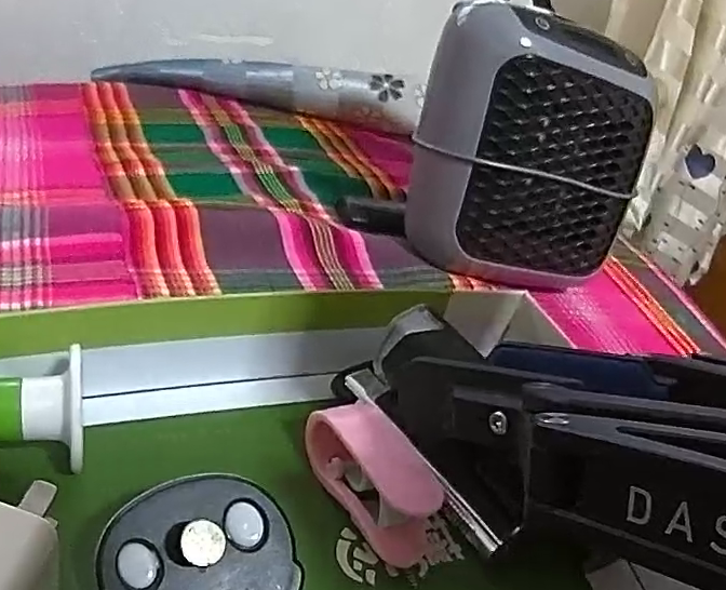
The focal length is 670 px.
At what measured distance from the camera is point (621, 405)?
12.0 cm

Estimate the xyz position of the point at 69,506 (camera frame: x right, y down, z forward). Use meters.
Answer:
(-0.074, 0.053, 0.151)

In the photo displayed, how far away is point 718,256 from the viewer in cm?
97.8

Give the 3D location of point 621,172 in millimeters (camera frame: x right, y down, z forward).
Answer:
(125, -63, 299)

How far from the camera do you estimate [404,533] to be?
168mm

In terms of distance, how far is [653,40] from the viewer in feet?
1.942

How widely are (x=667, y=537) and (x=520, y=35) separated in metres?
0.218

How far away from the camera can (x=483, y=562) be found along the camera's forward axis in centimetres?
18.0

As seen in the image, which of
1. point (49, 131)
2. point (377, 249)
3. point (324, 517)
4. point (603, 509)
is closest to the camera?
point (603, 509)

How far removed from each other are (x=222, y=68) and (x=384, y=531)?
36.3 cm

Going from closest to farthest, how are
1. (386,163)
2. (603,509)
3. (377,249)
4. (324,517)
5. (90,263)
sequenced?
(603,509) → (324,517) → (90,263) → (377,249) → (386,163)

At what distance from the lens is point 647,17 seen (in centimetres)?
60.7

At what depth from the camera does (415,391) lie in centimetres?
17.1

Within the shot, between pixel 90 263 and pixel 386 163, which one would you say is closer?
pixel 90 263

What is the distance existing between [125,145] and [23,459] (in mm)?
238

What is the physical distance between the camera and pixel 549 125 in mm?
278

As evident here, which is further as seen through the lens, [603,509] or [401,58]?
[401,58]

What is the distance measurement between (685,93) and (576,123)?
44.8 centimetres

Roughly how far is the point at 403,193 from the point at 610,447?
0.297 meters

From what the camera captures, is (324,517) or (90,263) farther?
(90,263)

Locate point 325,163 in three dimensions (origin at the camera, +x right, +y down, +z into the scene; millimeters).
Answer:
(-19, -79, 396)

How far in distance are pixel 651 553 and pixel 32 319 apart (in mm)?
153

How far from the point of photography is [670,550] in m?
0.092
